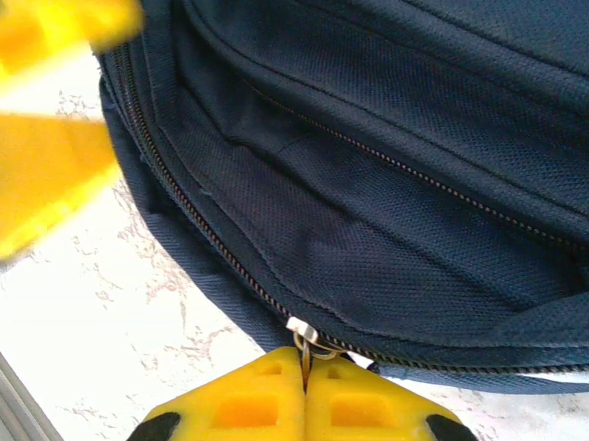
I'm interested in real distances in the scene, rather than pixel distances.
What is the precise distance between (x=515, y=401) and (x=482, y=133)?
9.4 cm

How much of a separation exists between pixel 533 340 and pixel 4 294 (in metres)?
0.288

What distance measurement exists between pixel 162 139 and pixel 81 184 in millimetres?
46

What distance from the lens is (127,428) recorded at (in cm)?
19.5

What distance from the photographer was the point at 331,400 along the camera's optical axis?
0.070 m

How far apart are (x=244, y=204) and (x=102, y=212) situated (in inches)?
5.65

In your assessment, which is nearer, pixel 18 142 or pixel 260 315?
pixel 260 315

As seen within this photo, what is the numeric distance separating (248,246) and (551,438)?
0.118 m

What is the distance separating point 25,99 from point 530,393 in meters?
0.332

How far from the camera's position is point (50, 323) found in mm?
229

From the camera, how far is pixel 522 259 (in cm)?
10.3

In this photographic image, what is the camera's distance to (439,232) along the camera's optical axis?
109 millimetres

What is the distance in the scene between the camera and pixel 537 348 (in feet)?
0.261

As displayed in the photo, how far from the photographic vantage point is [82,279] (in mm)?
224

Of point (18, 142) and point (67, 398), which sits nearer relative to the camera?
point (18, 142)

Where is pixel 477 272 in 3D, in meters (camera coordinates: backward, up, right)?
(-0.104, -0.014, 0.049)

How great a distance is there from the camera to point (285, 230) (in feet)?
0.371

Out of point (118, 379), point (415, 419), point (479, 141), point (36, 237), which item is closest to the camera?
point (415, 419)

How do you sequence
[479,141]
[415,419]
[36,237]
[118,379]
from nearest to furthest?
[415,419] < [479,141] < [36,237] < [118,379]

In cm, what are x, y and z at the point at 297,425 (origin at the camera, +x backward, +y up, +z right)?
(-6.1, -3.2, 0.0)

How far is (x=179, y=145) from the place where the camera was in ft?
0.429

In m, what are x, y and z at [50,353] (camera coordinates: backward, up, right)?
(-0.225, -0.076, -0.139)

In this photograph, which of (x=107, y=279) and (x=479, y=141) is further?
(x=107, y=279)
